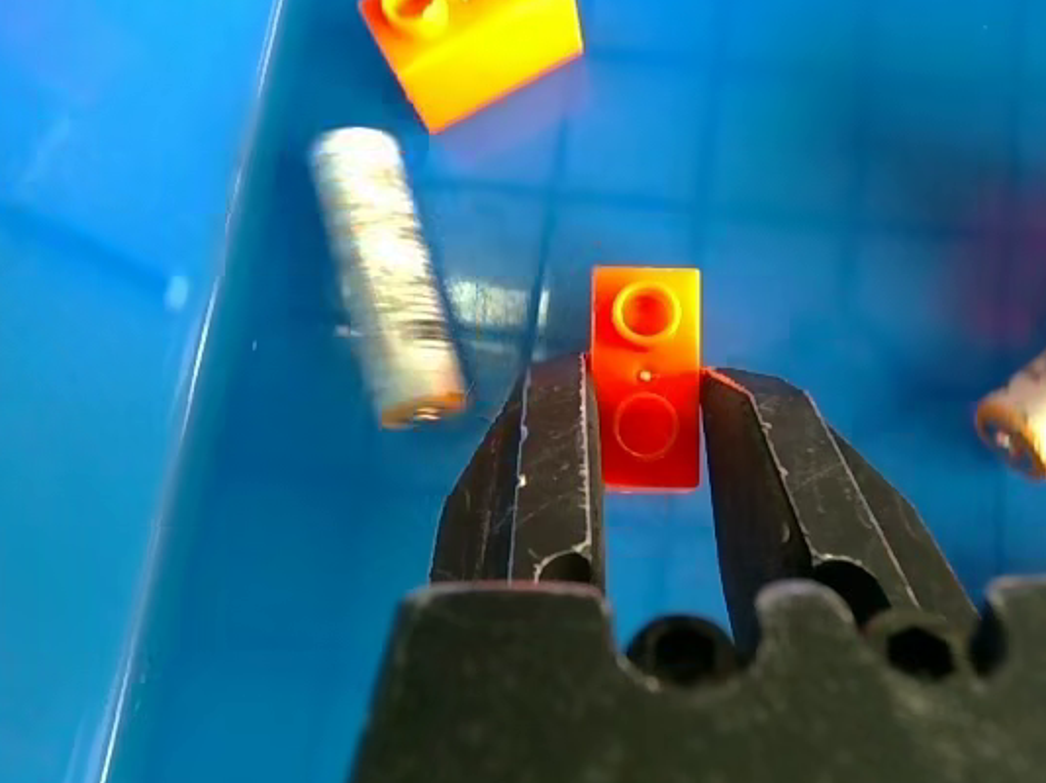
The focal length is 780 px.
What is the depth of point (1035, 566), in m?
0.110
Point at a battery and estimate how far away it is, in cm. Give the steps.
Location: (408, 355)
Edge pixels: (341, 286), (430, 262)
Apparent size = √((430 − 341)² + (286 − 262)²) = 92 px
Physical size ≈ 1.4 cm
Depth = focal length × physical size / apparent size = 780 × 1.4 / 92 = 11.9 cm
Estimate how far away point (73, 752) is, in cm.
10.7
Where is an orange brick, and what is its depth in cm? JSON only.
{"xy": [480, 18], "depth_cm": 11.4}
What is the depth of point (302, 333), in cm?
12.0
